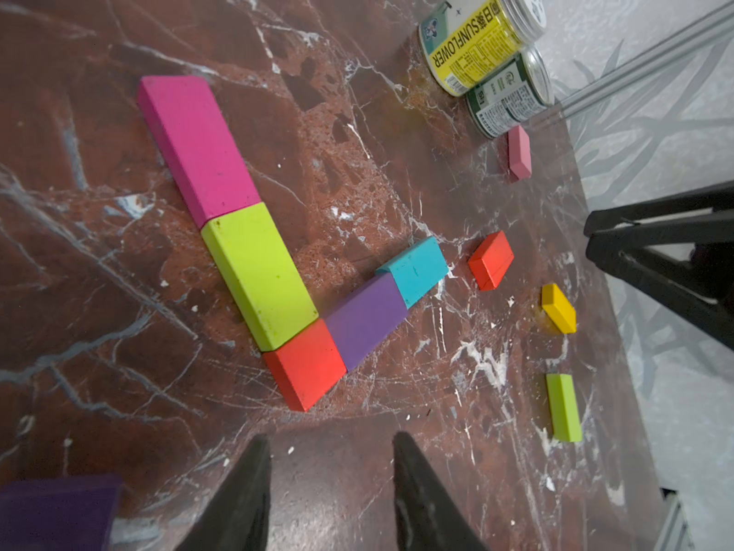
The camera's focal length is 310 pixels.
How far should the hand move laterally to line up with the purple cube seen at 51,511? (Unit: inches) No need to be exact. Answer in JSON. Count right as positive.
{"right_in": -3}

